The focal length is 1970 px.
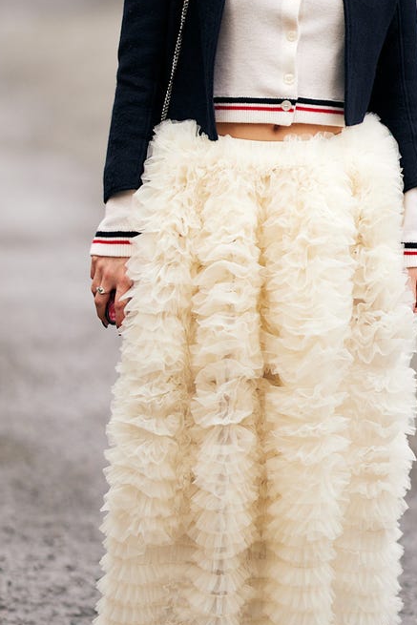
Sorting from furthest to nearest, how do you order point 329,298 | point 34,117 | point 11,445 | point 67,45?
point 67,45, point 34,117, point 11,445, point 329,298

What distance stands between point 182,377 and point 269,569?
0.37 metres

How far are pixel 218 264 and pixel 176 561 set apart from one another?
0.55 metres

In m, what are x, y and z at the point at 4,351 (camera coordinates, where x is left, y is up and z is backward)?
(0.68, -0.13, -6.64)

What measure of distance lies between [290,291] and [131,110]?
43 centimetres

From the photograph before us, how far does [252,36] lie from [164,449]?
2.44 ft

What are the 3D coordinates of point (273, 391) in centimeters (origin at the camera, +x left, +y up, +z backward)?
(-11, -14, -345)

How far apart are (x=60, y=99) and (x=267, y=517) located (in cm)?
941

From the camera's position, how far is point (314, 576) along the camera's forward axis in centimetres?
348

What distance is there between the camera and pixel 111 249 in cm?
348

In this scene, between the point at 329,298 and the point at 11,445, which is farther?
the point at 11,445

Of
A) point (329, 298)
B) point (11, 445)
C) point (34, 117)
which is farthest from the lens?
point (34, 117)

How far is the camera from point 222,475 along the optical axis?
3442 millimetres

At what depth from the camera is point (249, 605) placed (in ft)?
11.7

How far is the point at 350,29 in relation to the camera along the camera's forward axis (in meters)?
3.47

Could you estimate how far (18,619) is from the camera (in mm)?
4287

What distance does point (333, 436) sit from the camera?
3468mm

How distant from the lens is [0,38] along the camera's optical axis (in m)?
16.2

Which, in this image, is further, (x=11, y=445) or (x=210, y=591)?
(x=11, y=445)

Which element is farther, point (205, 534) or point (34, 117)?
point (34, 117)

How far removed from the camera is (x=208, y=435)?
3.44 meters

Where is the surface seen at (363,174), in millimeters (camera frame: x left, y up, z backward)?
(-275, 245, -3479)

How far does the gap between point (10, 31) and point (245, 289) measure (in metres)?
13.6
